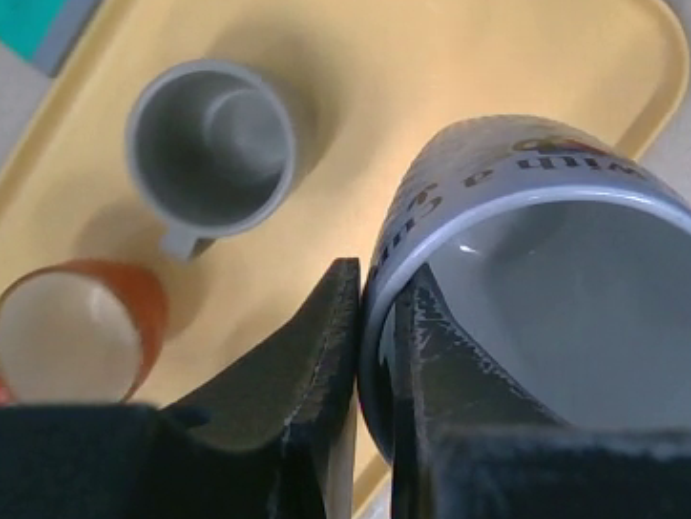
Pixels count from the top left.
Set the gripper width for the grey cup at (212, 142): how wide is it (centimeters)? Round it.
roughly 7 centimeters
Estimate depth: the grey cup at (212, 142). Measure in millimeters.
Depth: 319 millimeters.
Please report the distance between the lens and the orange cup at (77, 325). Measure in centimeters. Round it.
Its depth is about 29 centimeters.
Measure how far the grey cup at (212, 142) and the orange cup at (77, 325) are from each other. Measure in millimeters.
About 90 millimeters apart.
